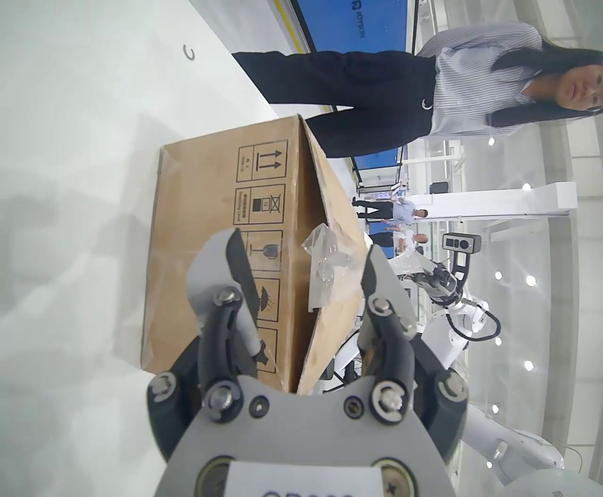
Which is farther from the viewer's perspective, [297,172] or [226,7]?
[226,7]

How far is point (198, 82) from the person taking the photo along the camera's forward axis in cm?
28.2

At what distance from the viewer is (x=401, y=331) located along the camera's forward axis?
0.077 m

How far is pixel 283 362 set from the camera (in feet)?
0.511

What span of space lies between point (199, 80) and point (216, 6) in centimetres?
140.6

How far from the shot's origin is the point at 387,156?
14.438 feet

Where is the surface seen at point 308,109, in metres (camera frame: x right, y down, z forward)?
(-0.002, -1.480, 2.360)

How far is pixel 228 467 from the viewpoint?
48 millimetres

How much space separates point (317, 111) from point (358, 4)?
40.59 inches

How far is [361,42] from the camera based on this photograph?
2.158 m

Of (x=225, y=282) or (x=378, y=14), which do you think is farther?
(x=378, y=14)

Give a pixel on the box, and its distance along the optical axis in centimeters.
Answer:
[225, 212], 19.1 centimeters

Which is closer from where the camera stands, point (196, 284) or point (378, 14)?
point (196, 284)

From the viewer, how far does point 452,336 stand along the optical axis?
48.0cm

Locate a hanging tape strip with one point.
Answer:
(322, 268)

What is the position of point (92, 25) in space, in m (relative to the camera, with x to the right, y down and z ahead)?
(-0.185, -0.191, 0.167)

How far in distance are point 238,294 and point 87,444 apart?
220 mm

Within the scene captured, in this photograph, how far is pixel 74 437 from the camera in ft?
0.507

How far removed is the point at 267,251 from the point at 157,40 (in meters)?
0.270
